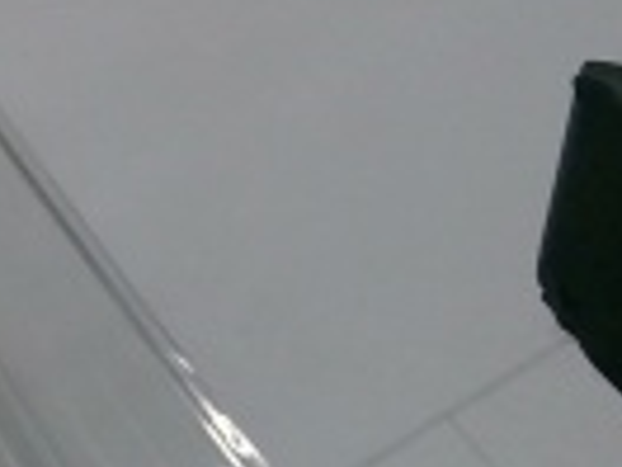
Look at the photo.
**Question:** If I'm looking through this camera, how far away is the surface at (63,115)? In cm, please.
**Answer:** approximately 26.3 cm

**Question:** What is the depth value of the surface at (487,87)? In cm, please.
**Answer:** approximately 30.9 cm

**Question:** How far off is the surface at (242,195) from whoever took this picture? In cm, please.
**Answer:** approximately 26.1 cm

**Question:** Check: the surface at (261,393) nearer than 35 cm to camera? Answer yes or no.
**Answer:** yes

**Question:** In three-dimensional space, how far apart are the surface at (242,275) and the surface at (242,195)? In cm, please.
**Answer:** approximately 2.5 cm

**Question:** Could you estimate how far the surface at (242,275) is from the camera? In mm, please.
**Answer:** approximately 246 mm

